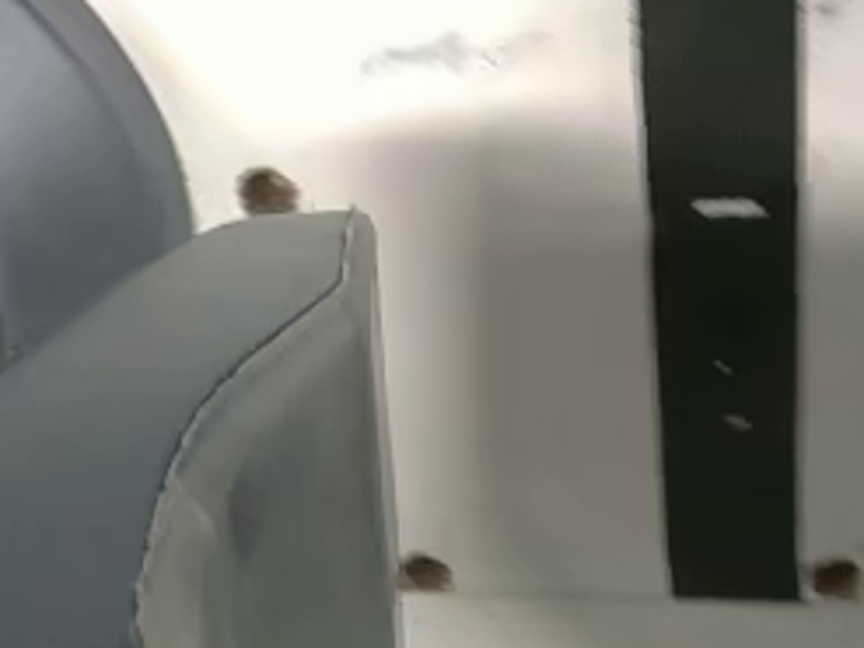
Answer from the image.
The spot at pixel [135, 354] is 9.2 centimeters above the table.
